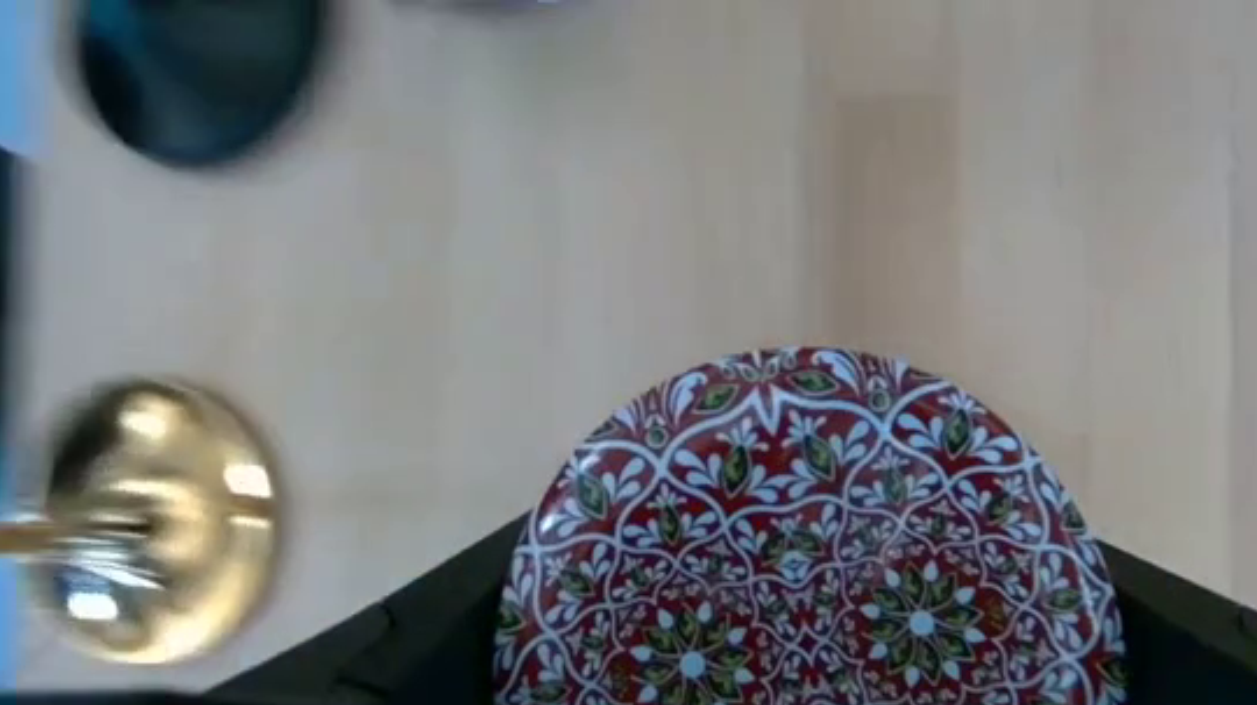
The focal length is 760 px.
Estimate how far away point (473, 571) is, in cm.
8.2
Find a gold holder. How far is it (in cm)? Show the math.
Position in the image: (152, 503)
Endpoints: (57, 625), (248, 424)
Size in pixels = √((248 - 57)² + (625 - 424)²) = 277 px
True size ≈ 6.0 cm
Distance = focal length · true size / size in pixels = 760 · 6.0 / 277 = 16.5 cm
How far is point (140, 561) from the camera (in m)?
0.165
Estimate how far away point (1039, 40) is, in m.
0.278
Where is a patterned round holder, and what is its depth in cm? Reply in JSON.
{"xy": [820, 592], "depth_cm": 7.3}
